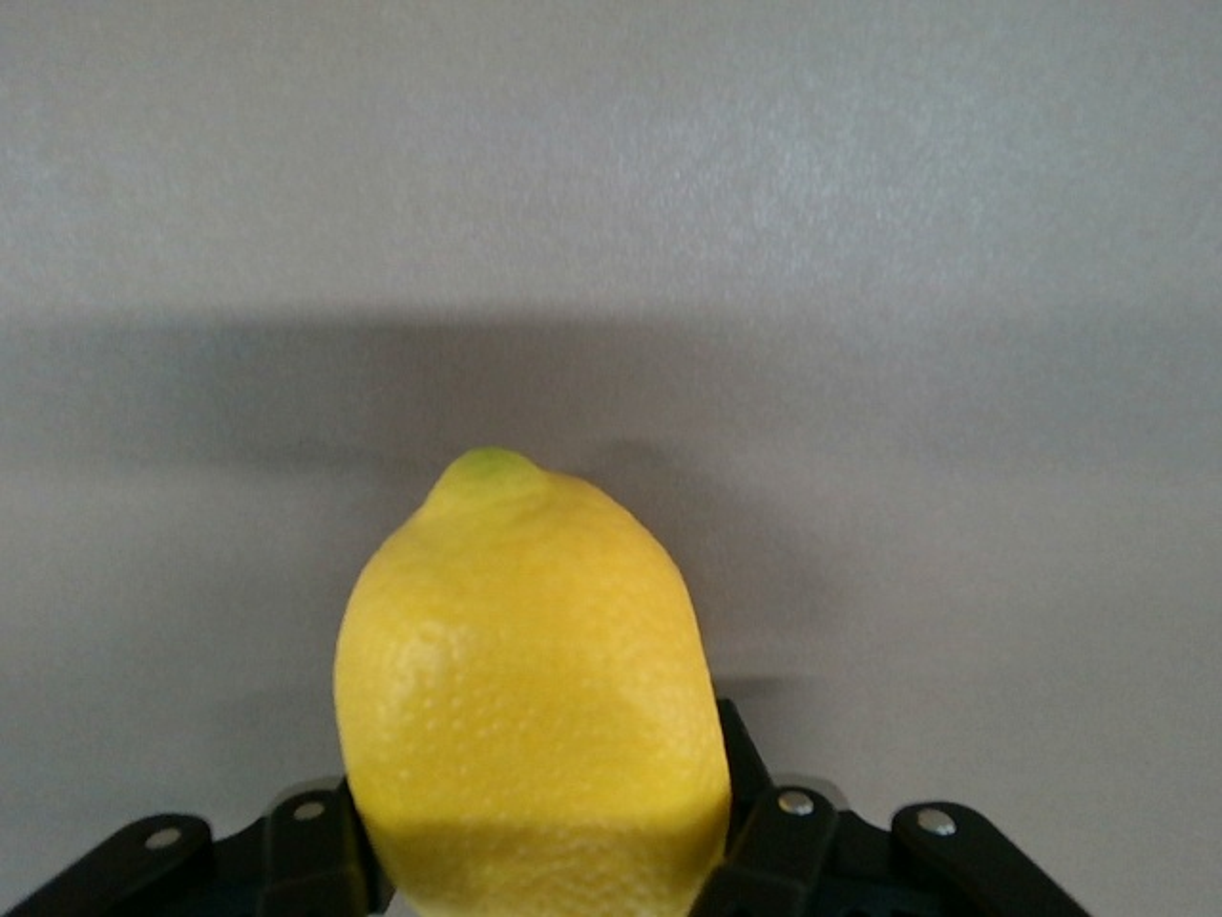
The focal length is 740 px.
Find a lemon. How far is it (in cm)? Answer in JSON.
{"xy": [531, 746], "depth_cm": 10.3}
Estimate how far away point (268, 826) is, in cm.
11.0
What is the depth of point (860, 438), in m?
0.147
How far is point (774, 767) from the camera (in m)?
0.164
